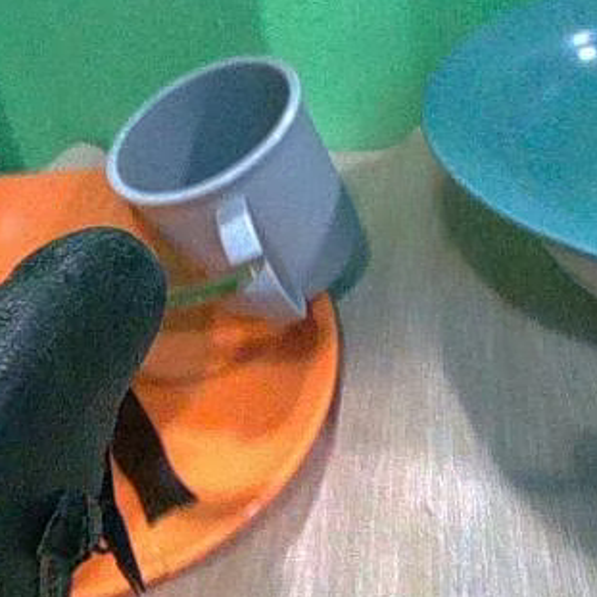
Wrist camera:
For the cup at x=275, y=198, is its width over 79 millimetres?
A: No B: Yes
A
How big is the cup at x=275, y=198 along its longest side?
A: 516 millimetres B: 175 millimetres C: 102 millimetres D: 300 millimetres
C
